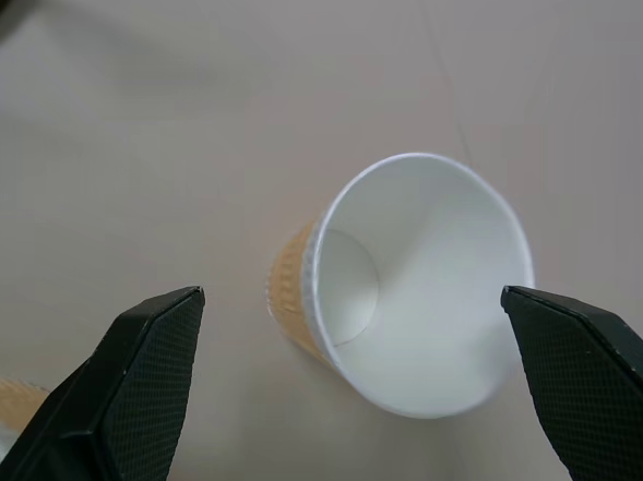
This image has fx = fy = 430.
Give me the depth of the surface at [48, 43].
170 millimeters
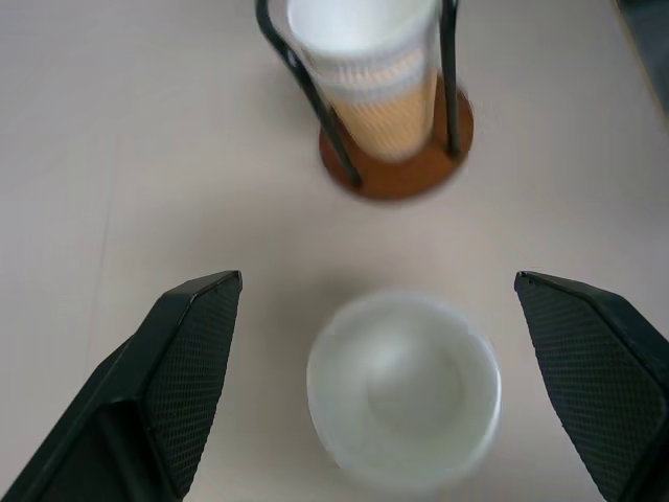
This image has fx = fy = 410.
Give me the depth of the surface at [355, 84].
187 millimeters
